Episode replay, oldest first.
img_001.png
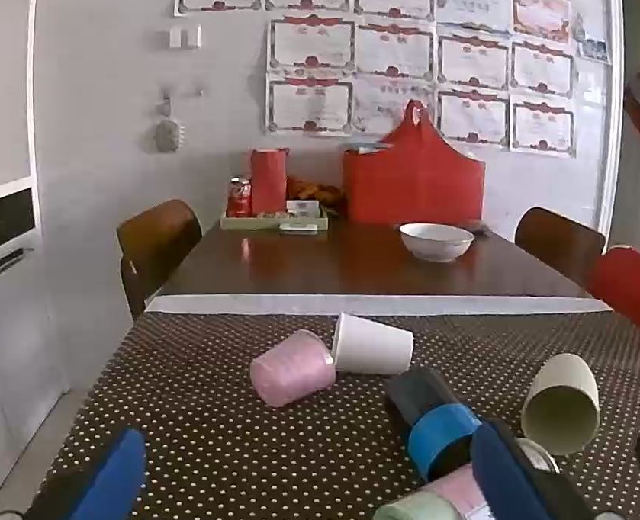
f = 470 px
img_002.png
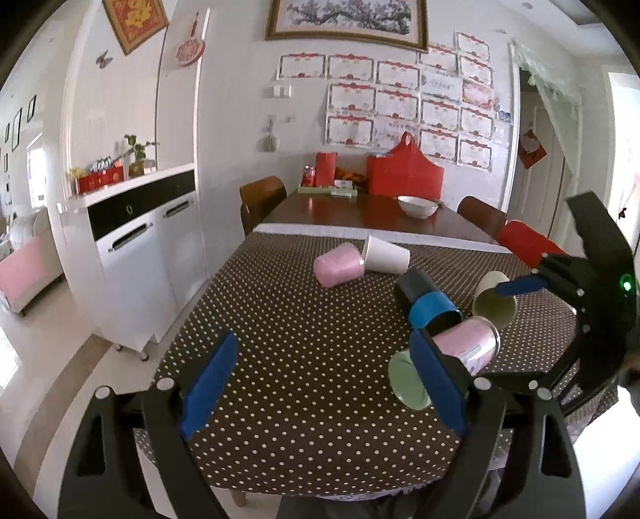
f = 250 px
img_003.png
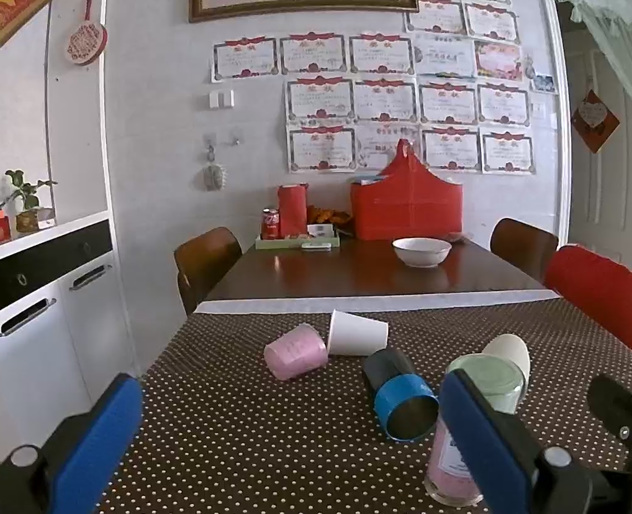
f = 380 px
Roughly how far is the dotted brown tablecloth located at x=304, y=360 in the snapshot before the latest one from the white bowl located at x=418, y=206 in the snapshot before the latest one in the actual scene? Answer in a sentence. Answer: It's about 2.6 feet.
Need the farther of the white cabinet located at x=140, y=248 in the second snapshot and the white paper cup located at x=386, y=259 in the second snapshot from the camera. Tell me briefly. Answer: The white cabinet, by depth.
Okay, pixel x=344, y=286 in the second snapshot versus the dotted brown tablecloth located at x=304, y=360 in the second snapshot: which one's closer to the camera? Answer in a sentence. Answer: The dotted brown tablecloth located at x=304, y=360 in the second snapshot is nearer.
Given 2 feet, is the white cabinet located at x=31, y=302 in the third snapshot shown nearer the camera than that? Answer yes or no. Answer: no
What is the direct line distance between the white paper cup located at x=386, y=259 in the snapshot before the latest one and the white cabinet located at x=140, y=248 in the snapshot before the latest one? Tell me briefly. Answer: Best guess: 3.7 feet.
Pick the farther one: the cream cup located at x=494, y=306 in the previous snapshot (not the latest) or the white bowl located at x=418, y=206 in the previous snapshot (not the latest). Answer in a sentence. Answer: The white bowl is farther.
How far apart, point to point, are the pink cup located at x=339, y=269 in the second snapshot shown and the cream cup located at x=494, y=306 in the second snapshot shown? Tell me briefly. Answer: 0.9 feet
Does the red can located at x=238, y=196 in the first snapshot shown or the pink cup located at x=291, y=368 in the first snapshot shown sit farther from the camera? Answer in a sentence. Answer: The red can is the more distant one.
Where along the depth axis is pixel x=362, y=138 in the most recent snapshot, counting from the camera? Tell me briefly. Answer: Somewhere near 5.0 feet.
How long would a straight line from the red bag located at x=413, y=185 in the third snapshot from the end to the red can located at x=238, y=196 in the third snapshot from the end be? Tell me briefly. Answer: approx 1.7 feet
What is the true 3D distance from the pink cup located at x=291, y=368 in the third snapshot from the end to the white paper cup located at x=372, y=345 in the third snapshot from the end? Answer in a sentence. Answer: I get 0.4 feet.
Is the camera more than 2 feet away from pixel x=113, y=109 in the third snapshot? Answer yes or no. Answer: yes
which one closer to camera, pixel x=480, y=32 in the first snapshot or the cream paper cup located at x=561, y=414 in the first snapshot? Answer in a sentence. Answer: That would be the cream paper cup located at x=561, y=414 in the first snapshot.
